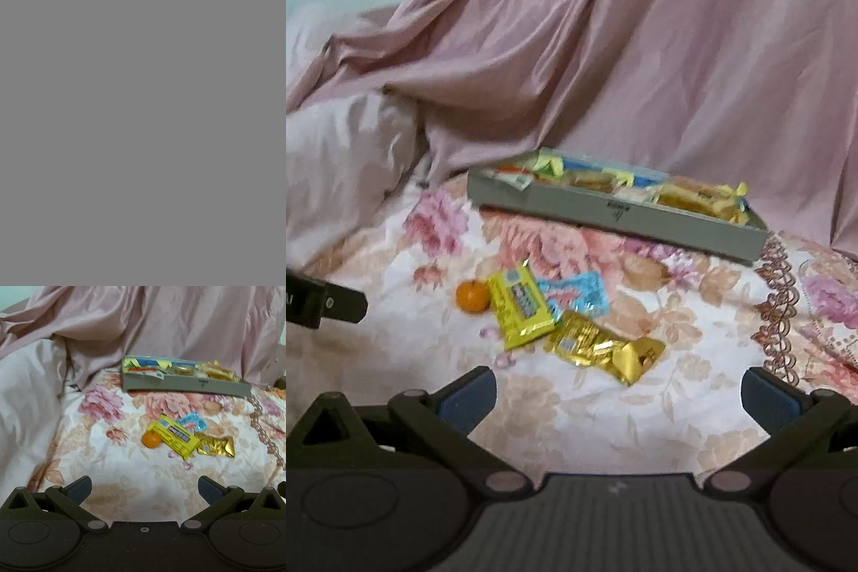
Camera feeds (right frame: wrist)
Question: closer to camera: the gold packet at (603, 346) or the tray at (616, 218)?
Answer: the gold packet

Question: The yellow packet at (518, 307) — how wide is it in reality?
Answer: 51 mm

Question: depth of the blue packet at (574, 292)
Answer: 399 mm

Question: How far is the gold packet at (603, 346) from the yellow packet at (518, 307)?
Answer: 92 mm

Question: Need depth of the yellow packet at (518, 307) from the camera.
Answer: 363 mm

